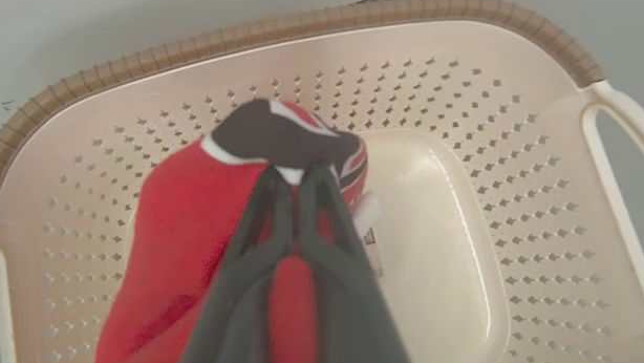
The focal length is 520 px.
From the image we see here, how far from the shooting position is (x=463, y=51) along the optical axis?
271 mm

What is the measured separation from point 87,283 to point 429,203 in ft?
0.769

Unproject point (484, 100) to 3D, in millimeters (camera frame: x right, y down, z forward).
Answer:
(94, -47, 300)

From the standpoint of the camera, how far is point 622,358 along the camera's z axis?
0.816 ft

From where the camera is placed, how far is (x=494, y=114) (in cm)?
30.3

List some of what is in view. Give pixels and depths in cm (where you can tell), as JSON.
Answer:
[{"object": "bright red jersey", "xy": [185, 244]}, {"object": "small cream-white perforated plastic basket", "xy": [290, 26], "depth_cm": 24.6}]

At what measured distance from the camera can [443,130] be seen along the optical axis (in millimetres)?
349

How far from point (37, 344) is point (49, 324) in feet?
0.049

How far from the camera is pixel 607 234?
0.842ft

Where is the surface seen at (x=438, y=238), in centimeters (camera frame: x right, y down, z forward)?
(8.4, 4.1, 37.7)

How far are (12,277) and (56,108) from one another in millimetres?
83

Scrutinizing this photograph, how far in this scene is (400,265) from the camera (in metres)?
0.374

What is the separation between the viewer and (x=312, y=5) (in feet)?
1.124

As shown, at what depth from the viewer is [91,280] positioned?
0.310 metres

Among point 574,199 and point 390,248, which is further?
point 390,248

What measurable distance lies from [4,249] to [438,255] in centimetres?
27.0
